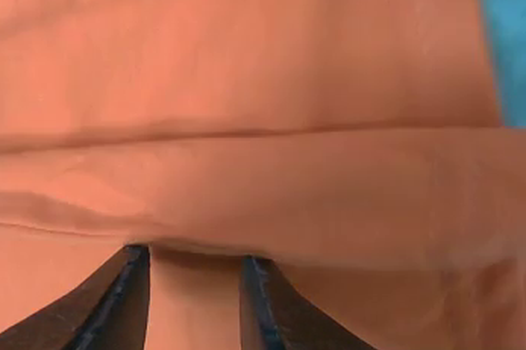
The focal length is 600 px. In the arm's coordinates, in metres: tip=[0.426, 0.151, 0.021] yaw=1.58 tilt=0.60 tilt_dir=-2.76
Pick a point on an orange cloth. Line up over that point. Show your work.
Orange cloth: at (21, 49)
Spot straight below the gripper: (196, 251)
Gap right in the picture ≈ -0.045 m
Gap up in the picture ≈ 0.050 m
Picture right, in the arm's axes = (cos(yaw), sin(yaw)) = (cos(1.58), sin(1.58)) = (-0.009, 1.000)
Picture up, in the arm's axes = (-sin(yaw), cos(yaw)) = (-1.000, -0.009)
Move = gap right * picture right + gap up * picture up = -0.045 * (-0.009, 1.000) + 0.050 * (-1.000, -0.009) = (-0.050, -0.045) m
New position = tip + move = (0.426, 0.151) + (-0.050, -0.045) = (0.376, 0.106) m
Distance to move = sqrt((-0.050)^2 + (-0.045)^2) = 0.067 m
Lined up already (within 0.02 m)? 0.067 >= 0.02, so no
